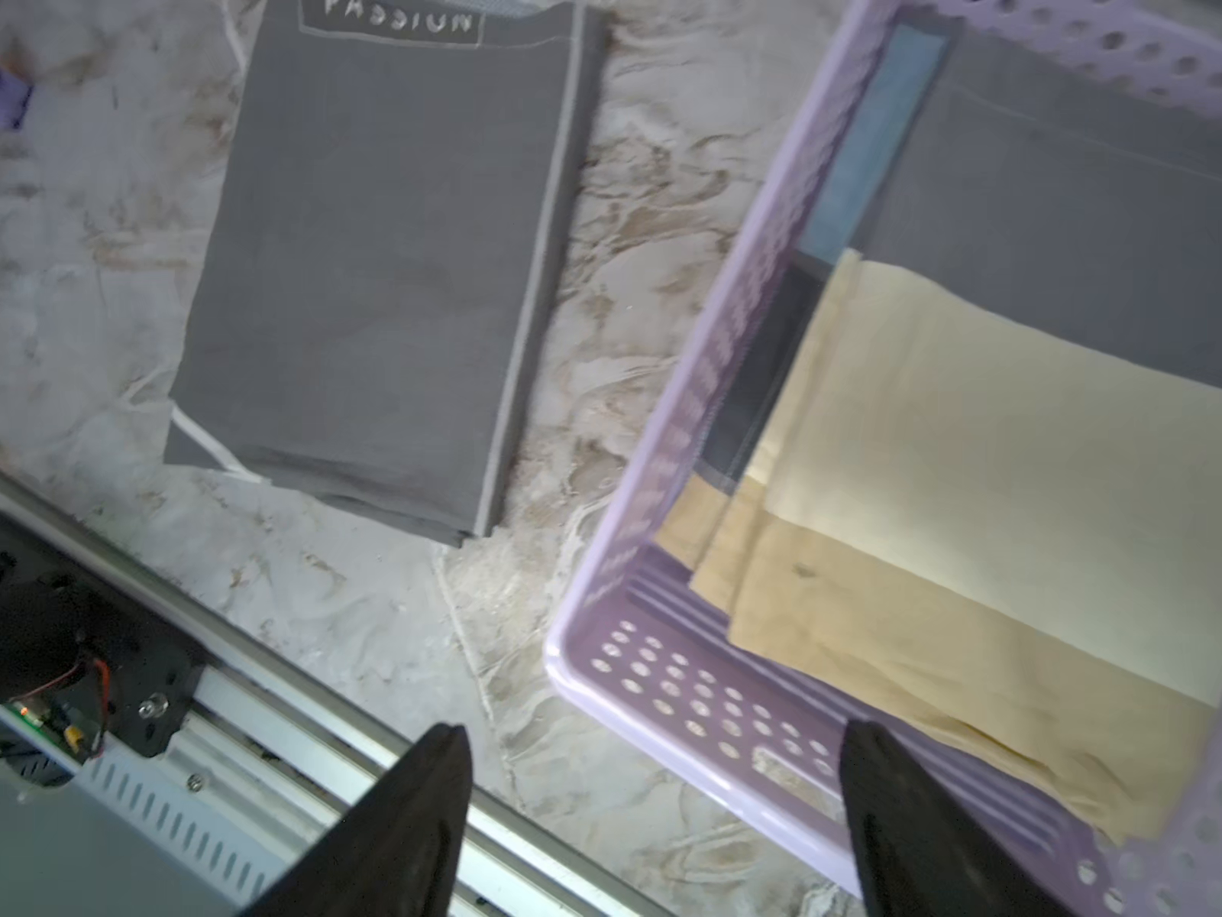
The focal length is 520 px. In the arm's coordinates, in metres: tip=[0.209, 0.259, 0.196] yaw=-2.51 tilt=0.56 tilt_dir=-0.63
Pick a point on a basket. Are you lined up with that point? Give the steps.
Basket: at (732, 720)
Where the gripper would land: (721, 596)
Offset right in the picture ≈ 0.006 m
Offset up in the picture ≈ -0.044 m
Picture right, in the arm's axes = (cos(yaw), sin(yaw)) = (cos(-2.51), sin(-2.51)) = (-0.807, -0.590)
Picture up, in the arm's axes = (-sin(yaw), cos(yaw)) = (0.590, -0.807)
Move = offset right × picture right + offset up × picture up = 0.006 × (-0.807, -0.590) + (-0.044) × (0.590, -0.807) = (-0.031, 0.032) m
New position = tip + move = (0.209, 0.259) + (-0.031, 0.032) = (0.178, 0.291) m
Distance to move = √((-0.031)² + 0.032²) = 0.045 m
Lined up (within 0.02 m)? 0.045 ≥ 0.02, so no
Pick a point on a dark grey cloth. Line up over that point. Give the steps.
Dark grey cloth: at (376, 294)
Where the gripper would land: (721, 596)
Offset right in the picture ≈ -0.206 m
Offset up in the picture ≈ 0.155 m
Picture right, in the arm's axes = (cos(yaw), sin(yaw)) = (cos(-2.51), sin(-2.51)) = (-0.807, -0.590)
Picture up, in the arm's axes = (-sin(yaw), cos(yaw)) = (0.590, -0.807)
Move = offset right × picture right + offset up × picture up = -0.206 × (-0.807, -0.590) + 0.155 × (0.590, -0.807) = (0.258, -0.004) m
New position = tip + move = (0.209, 0.259) + (0.258, -0.004) = (0.467, 0.255) m
Distance to move = √(0.258² + (-0.004)²) = 0.258 m
Lined up to begin with (within 0.02 m)? 0.258 ≥ 0.02, so no
